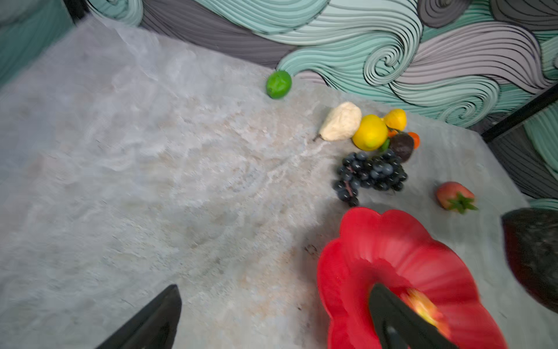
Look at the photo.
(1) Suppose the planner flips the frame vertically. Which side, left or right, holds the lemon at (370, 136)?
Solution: right
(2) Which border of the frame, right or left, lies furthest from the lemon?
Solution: left
